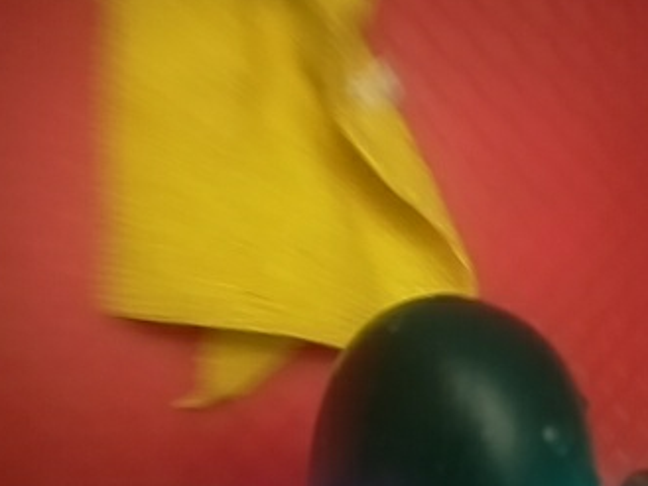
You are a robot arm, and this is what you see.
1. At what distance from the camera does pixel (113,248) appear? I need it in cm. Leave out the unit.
13.4
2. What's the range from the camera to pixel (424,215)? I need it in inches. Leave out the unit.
5.3
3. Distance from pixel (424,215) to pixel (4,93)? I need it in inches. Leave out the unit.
3.7
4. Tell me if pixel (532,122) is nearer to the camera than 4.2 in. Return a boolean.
false
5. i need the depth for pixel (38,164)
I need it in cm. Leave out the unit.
14.7
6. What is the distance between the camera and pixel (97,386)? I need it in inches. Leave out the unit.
5.6
